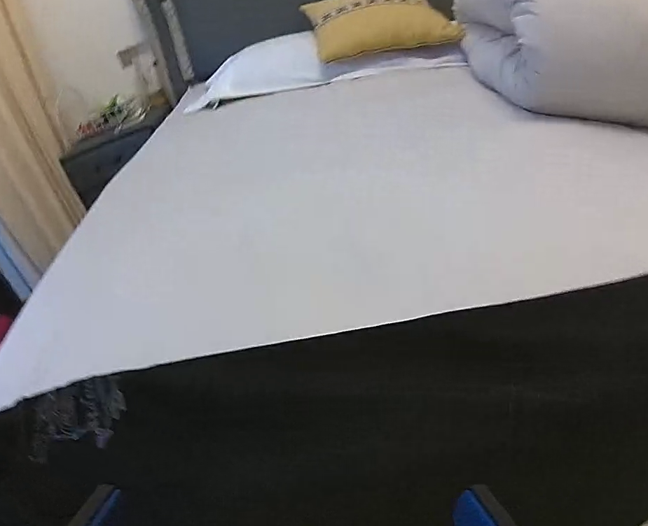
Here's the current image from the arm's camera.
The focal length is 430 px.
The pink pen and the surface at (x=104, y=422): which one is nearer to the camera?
I don't see the pink pen anywhere in the frame.
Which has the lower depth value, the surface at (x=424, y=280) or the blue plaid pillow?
I don't see a blue plaid pillow.
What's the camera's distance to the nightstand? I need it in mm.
1532 millimeters.
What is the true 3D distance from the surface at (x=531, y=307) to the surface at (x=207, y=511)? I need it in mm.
322 millimeters.
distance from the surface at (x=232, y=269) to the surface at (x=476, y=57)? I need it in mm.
949 millimeters.
